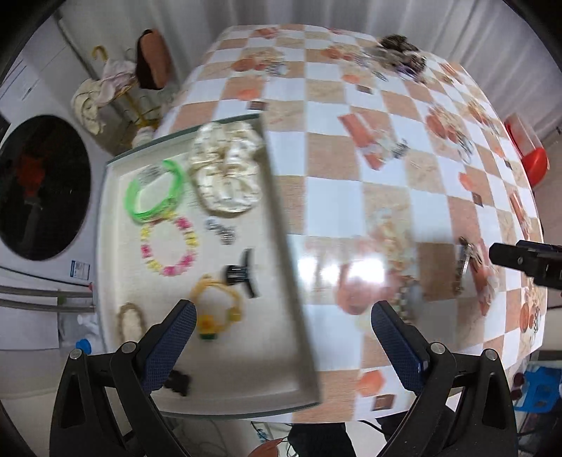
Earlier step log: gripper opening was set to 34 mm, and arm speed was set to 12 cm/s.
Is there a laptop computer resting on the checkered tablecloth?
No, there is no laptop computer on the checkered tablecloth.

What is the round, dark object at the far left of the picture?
It appears to be a round black disc mounted on a pale grey surface.

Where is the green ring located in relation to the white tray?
The green ring is in the white tray.

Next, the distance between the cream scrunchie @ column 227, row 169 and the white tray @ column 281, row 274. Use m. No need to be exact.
Close to 0.11 m.

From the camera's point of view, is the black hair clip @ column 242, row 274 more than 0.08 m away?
yes

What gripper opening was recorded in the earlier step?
The recorded gripper opening was 34 mm.

